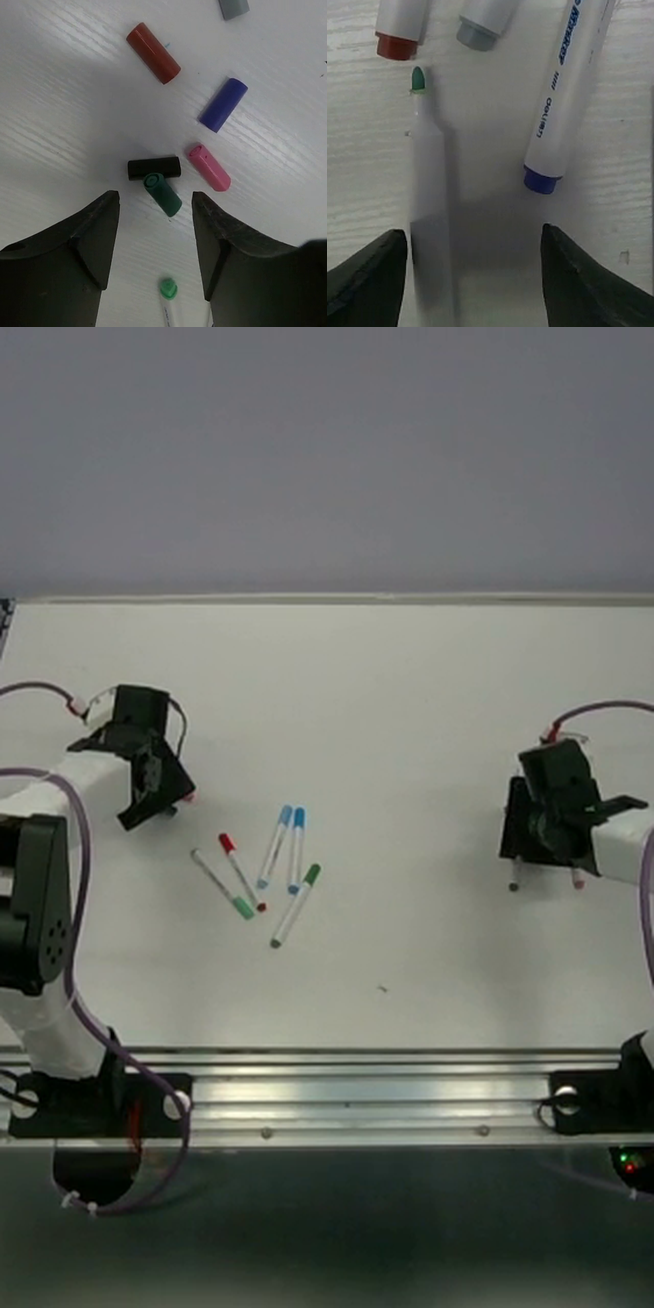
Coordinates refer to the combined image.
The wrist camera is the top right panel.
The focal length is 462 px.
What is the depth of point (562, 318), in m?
0.11
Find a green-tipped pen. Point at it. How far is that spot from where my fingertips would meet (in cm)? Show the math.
Where the fingertips would meet: pixel (472, 238), depth ≈ 14.9 cm
Green-tipped pen: pixel (432, 234), depth ≈ 15.5 cm
Forward = object depth - fingertip depth = 15.5 - 14.9 = 0.6 cm
Right of the fingertips ≈ -1.4 cm
Down from the fingertips ≈ -0.1 cm
Straight-line distance = sqrt(forward^2 + right^2 + down^2) = sqrt(0.6^2 + (-1.4)^2 + (-0.1)^2) = 1.5 cm
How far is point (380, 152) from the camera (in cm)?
15.1
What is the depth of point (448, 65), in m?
0.14
